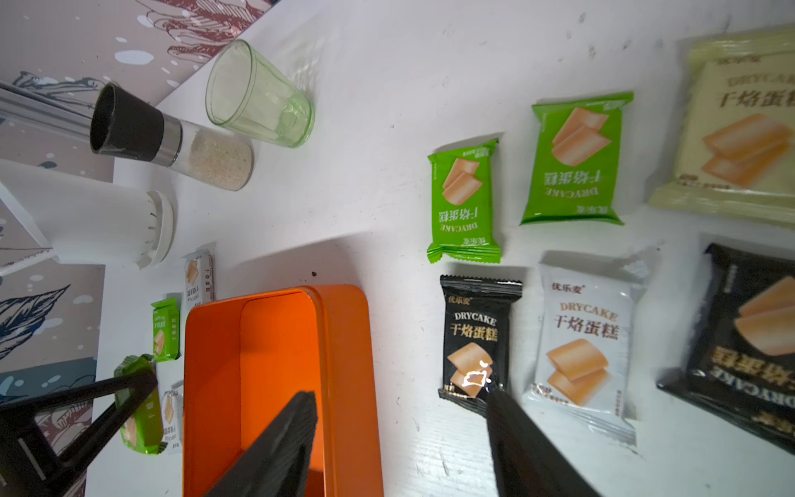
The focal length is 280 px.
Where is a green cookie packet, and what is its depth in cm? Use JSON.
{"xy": [575, 171], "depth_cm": 16.7}
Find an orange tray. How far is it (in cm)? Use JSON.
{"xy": [274, 344], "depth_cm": 29.5}
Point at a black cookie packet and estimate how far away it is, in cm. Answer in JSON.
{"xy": [478, 299], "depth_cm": 18.6}
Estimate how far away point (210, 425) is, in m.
0.278
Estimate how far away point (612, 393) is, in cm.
14.9
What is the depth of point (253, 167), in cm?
34.8
